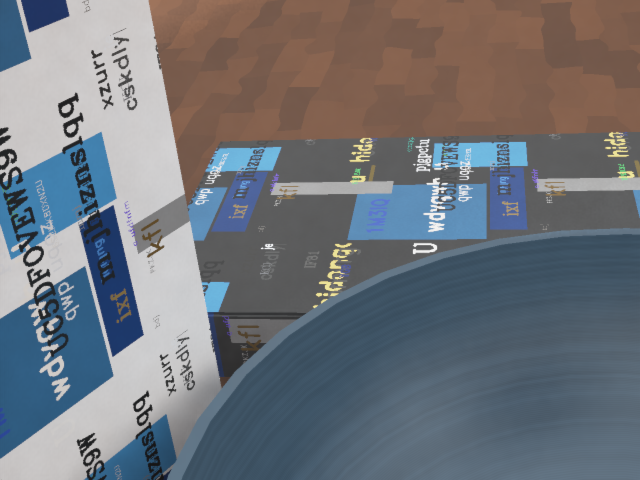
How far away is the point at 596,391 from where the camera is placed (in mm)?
269

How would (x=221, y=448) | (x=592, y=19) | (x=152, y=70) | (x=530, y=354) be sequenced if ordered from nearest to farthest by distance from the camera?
(x=152, y=70), (x=221, y=448), (x=530, y=354), (x=592, y=19)

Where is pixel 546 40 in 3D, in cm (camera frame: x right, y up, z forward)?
(12.7, 11.1, 55.8)

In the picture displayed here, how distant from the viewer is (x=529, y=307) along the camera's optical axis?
269 mm

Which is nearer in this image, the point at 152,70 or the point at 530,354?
the point at 152,70

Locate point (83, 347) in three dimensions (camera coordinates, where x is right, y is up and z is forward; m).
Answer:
(-0.048, -0.022, 0.201)

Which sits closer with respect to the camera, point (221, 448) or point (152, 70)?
point (152, 70)

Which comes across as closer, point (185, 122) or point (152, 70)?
point (152, 70)

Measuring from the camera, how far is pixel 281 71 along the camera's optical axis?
55.6cm

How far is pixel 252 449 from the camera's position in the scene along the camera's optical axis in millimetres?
228

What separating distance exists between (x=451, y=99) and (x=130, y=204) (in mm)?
325

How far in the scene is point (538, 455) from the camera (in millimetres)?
266

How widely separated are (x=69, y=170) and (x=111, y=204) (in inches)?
0.53

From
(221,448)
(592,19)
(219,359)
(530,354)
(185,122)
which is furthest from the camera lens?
(592,19)

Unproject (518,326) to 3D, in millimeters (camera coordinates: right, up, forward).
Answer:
(54, -23, 270)

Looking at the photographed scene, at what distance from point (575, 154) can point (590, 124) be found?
0.085m

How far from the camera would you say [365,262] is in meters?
0.335

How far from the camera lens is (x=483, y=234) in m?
0.343

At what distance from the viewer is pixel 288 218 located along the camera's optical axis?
36.5cm

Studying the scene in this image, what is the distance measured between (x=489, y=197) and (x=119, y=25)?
205mm

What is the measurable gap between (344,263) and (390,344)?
7.9 centimetres

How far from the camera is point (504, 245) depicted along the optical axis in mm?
263

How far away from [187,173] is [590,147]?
18.1 cm
